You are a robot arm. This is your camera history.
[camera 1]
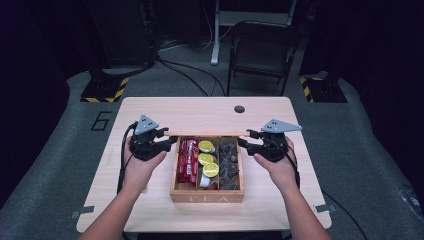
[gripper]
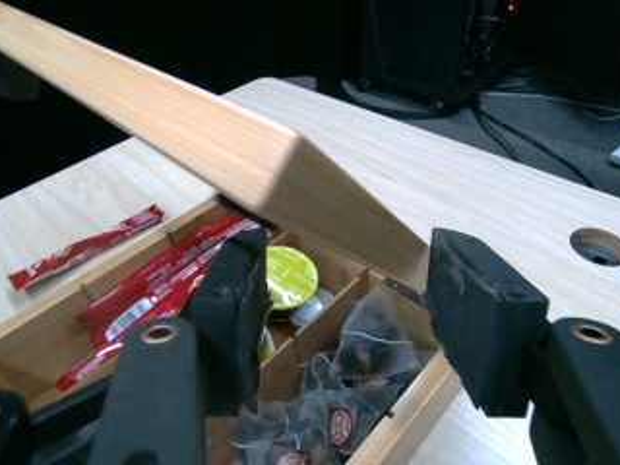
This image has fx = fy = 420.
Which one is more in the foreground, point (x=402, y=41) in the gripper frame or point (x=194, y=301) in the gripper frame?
point (x=194, y=301) in the gripper frame
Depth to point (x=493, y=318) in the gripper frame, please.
7.0 cm
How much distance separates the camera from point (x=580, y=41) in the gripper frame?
159.5 cm
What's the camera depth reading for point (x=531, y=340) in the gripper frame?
7.0 cm
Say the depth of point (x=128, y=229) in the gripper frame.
43.0 cm
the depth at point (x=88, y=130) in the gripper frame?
114.8 cm
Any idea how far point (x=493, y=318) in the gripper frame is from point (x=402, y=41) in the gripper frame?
180.4 cm
